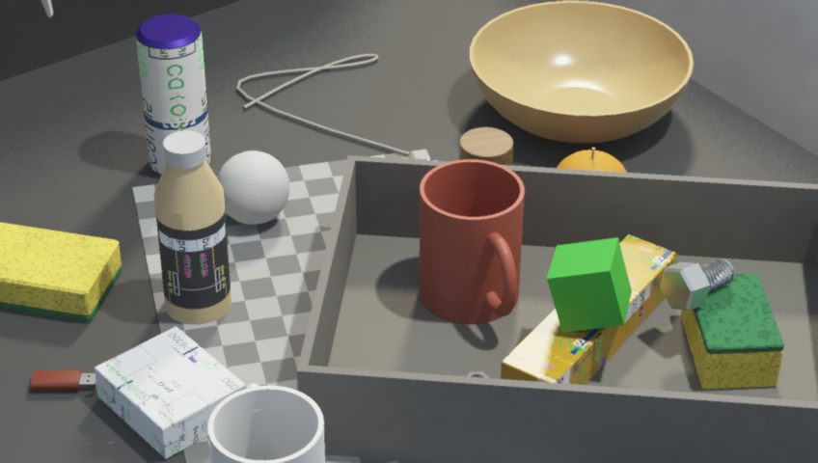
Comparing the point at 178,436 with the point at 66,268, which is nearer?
the point at 178,436

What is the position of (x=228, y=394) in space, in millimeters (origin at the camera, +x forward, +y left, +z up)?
(1230, 126, -114)

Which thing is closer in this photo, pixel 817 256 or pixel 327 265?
pixel 327 265

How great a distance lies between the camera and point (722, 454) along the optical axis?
1184 mm

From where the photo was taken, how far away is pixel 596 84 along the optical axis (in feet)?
5.280

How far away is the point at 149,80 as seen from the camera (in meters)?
1.437

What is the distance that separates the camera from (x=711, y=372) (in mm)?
1262

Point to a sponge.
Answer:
[735, 337]

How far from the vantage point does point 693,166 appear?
1.512m

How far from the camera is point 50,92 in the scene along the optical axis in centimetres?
160.5

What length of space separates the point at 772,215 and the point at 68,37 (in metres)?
0.713

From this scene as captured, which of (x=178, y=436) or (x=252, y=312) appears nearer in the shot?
(x=178, y=436)

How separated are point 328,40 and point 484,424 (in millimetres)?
598

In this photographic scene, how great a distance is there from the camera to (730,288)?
1.304m

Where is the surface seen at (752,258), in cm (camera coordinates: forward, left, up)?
(139.7, -27.3, -2.1)

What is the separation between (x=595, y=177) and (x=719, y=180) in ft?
0.312

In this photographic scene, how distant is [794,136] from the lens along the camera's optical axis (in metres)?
1.715

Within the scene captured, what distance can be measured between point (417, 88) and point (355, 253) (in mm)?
261
